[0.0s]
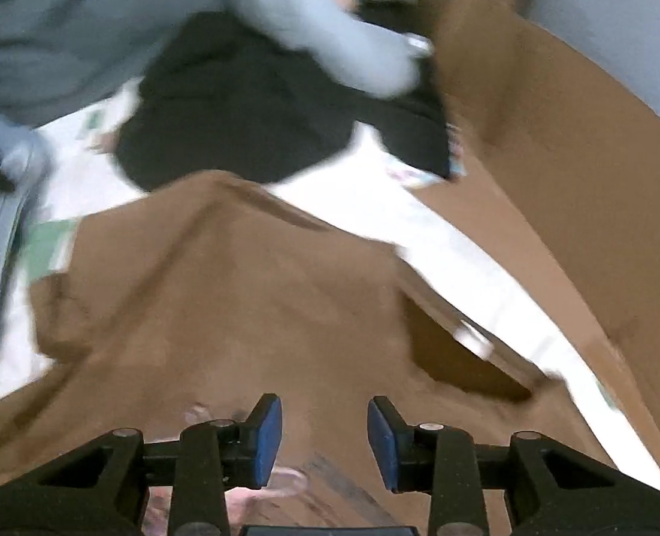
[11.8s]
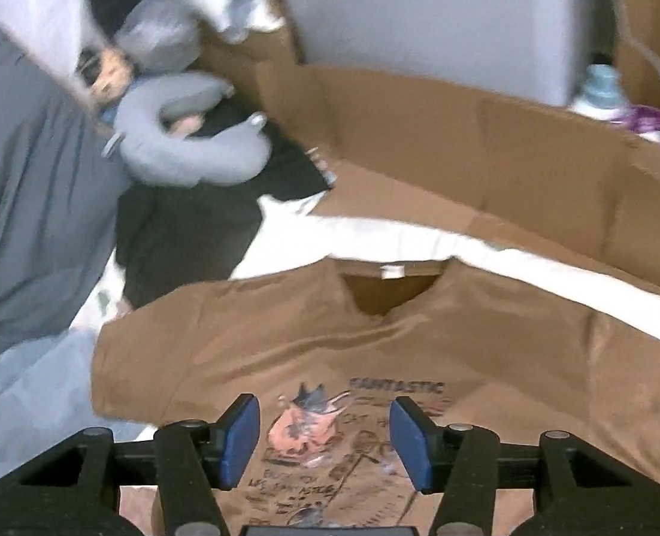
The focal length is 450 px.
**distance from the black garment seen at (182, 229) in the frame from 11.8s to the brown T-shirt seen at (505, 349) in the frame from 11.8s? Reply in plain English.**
The distance separating the black garment seen at (182, 229) in the frame from 11.8s and the brown T-shirt seen at (505, 349) in the frame from 11.8s is roughly 52.0 cm.

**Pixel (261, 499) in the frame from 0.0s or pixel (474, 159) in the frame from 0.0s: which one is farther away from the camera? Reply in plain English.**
Of pixel (261, 499) in the frame from 0.0s and pixel (474, 159) in the frame from 0.0s, the one with the larger depth is pixel (474, 159) in the frame from 0.0s.

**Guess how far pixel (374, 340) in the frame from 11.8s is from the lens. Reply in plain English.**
The z-distance from the camera to pixel (374, 340) in the frame from 11.8s is 59.0 cm.

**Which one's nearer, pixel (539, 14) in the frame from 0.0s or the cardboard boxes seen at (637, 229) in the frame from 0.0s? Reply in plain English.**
Between the cardboard boxes seen at (637, 229) in the frame from 0.0s and pixel (539, 14) in the frame from 0.0s, the nearer to the camera turns out to be the cardboard boxes seen at (637, 229) in the frame from 0.0s.

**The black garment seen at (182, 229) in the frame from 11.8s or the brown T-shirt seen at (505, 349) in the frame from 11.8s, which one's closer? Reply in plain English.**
Of the two, the brown T-shirt seen at (505, 349) in the frame from 11.8s and the black garment seen at (182, 229) in the frame from 11.8s, the one nearest the camera is the brown T-shirt.

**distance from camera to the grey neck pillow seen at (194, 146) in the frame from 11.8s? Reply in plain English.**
Looking through the camera, the grey neck pillow seen at (194, 146) in the frame from 11.8s is about 72.3 cm away.

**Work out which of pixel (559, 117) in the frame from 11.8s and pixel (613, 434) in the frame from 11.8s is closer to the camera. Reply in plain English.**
Of pixel (559, 117) in the frame from 11.8s and pixel (613, 434) in the frame from 11.8s, nearest the camera position is pixel (613, 434) in the frame from 11.8s.

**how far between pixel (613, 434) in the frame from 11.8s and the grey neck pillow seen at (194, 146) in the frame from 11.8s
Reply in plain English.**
As the crow flies, pixel (613, 434) in the frame from 11.8s to the grey neck pillow seen at (194, 146) in the frame from 11.8s is 74.9 cm.

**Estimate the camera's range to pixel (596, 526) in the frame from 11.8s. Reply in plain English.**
The range from the camera to pixel (596, 526) in the frame from 11.8s is 4.9 cm.

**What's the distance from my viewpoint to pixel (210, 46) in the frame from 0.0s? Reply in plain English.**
As far as I can tell, pixel (210, 46) in the frame from 0.0s is 43.9 cm from the camera.

